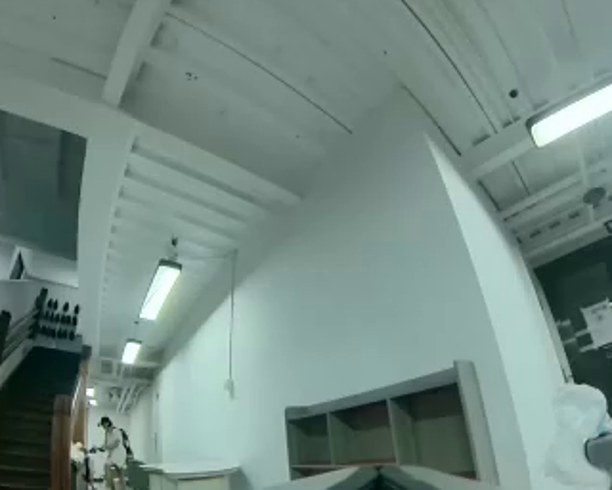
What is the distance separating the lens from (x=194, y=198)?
7.408 ft

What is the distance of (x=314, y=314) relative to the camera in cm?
145.5

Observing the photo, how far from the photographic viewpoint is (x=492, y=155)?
170.1cm

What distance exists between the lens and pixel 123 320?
3657 mm

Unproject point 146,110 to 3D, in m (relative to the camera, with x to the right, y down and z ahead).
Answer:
(-0.885, -0.772, 1.574)

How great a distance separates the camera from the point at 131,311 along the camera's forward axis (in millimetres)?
3484

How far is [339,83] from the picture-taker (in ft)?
5.29

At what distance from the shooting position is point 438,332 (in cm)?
86.1

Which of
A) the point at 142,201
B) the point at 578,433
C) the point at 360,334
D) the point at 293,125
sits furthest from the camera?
the point at 142,201

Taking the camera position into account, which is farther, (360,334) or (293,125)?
(293,125)

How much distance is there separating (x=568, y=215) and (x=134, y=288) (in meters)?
4.69

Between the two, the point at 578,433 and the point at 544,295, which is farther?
the point at 544,295

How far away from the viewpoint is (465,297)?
2.722 ft

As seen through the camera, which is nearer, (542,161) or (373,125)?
(373,125)

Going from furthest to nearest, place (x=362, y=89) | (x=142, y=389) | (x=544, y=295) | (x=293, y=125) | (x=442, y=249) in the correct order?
(x=142, y=389) → (x=544, y=295) → (x=293, y=125) → (x=362, y=89) → (x=442, y=249)

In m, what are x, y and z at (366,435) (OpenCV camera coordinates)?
(0.210, 0.718, 0.915)

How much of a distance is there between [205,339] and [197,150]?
1.84 metres

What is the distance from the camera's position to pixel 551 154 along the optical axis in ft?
5.90

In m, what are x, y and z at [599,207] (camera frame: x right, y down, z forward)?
(2.739, -0.578, 1.991)

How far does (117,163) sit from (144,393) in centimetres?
497.8

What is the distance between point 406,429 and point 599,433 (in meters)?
0.74

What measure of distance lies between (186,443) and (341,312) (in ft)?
8.57

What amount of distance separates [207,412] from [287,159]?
2.16 metres
